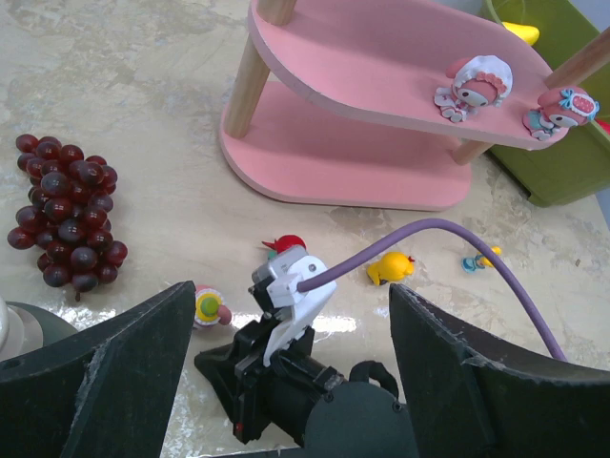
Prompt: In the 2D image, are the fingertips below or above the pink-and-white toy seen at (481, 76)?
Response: below

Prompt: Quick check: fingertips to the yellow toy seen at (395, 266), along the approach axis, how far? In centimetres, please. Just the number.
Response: 17.9

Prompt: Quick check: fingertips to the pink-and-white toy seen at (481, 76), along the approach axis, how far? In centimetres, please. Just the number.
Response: 21.4

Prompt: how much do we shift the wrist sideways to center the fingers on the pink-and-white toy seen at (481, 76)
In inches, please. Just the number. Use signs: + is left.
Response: -5.9

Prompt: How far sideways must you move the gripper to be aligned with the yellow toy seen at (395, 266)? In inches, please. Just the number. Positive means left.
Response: -4.2

